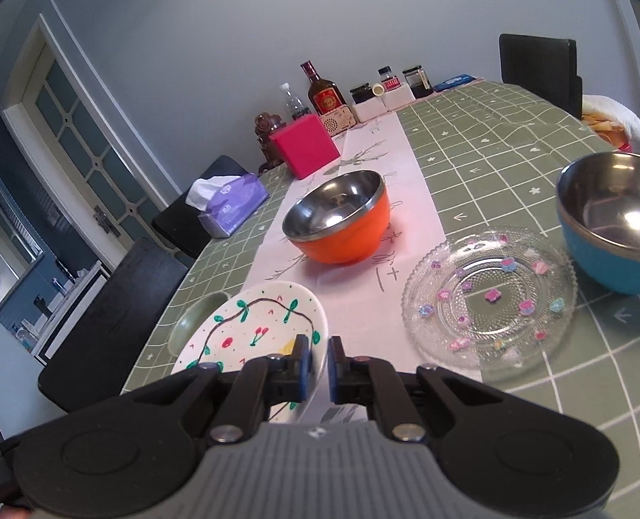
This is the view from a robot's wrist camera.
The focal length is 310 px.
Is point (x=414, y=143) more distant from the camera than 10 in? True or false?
True
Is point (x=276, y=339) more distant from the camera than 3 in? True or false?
True
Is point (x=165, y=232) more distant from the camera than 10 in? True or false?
True
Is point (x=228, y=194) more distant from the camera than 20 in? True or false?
True
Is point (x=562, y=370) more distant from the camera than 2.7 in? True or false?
True
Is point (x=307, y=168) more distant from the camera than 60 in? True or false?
False
